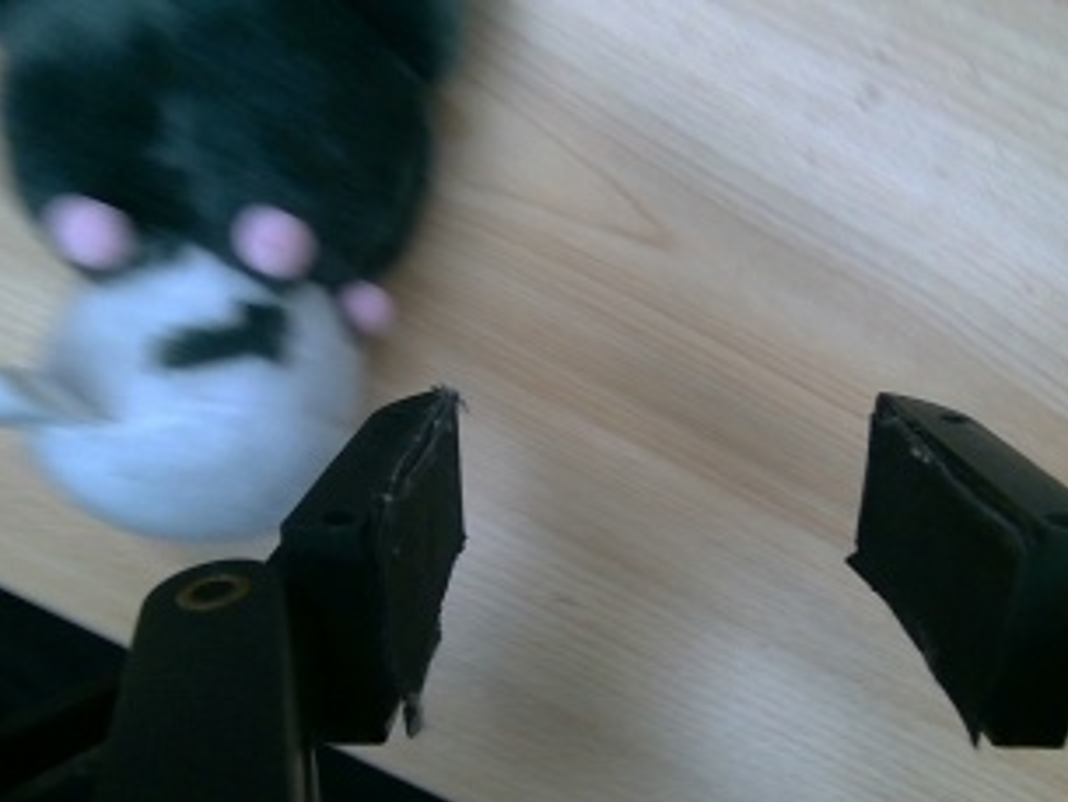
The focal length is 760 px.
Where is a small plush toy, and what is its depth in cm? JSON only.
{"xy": [183, 411], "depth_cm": 9.6}
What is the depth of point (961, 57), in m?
0.161
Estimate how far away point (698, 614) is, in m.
0.170
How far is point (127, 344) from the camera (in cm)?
9.6
